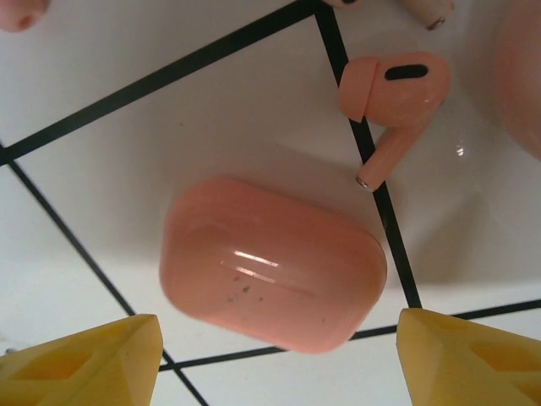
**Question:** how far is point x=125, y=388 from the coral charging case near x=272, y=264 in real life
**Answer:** Looks like 4.4 cm.

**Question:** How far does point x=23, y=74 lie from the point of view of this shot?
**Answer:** Estimated at 8.7 cm.

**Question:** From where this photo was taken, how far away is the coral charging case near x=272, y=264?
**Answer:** Maybe 8.9 cm.

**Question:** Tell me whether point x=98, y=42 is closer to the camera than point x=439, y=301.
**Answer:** Yes.

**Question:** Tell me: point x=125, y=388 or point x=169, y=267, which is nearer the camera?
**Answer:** I'd say point x=125, y=388.

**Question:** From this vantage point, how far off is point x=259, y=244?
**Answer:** Point x=259, y=244 sits about 8.8 cm away.

